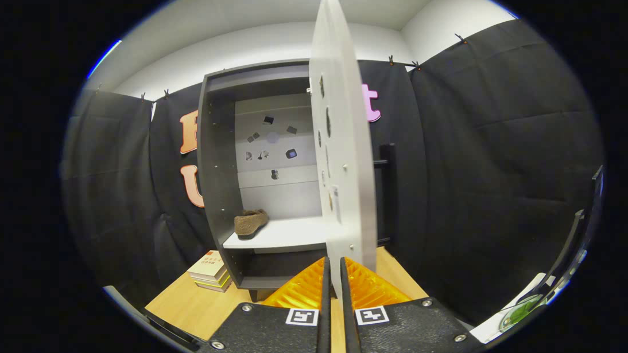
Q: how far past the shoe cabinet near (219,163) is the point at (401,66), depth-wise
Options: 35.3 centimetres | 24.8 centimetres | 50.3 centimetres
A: 35.3 centimetres
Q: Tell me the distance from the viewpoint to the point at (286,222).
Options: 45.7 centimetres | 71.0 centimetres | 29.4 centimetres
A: 71.0 centimetres
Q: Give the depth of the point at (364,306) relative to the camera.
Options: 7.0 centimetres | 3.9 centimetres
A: 7.0 centimetres
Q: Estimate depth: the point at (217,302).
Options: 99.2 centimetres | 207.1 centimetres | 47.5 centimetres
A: 47.5 centimetres
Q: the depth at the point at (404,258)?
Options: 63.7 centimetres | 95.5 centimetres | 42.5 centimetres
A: 95.5 centimetres
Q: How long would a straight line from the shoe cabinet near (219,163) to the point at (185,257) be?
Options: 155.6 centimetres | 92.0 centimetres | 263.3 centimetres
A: 92.0 centimetres
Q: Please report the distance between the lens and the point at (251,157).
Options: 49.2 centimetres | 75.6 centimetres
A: 75.6 centimetres
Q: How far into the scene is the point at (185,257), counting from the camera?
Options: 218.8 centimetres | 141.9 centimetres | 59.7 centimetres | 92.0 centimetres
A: 92.0 centimetres
